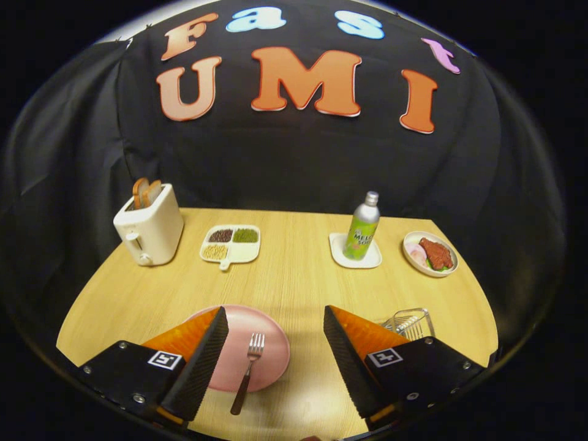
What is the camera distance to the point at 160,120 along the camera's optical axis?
22.88 inches

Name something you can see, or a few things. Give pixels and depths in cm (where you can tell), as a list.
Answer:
- white toaster (149, 229): 37.0 cm
- wire cutlery holder (410, 323)
- pink plate (271, 343): 28.9 cm
- bottle (362, 226): 44.0 cm
- fork (248, 370): 23.3 cm

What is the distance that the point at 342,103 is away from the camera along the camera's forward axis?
1.746ft

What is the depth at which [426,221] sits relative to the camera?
0.690 metres

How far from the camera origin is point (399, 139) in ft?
1.926

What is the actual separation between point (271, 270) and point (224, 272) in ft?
0.381

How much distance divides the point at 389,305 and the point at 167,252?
1.832 feet

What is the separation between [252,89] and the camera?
51.8cm

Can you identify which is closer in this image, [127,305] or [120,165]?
[127,305]

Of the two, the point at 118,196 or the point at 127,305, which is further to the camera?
the point at 118,196

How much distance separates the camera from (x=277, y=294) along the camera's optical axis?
408 mm

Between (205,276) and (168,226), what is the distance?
185 mm

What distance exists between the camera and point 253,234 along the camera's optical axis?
57.4 cm

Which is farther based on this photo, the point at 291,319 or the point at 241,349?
the point at 291,319

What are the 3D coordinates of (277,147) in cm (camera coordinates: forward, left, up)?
(65.8, 5.2, 29.4)

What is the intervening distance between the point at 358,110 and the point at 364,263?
54.3cm

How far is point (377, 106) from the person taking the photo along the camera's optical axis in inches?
20.59

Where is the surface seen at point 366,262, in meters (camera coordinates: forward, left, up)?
(0.495, -0.193, -0.124)
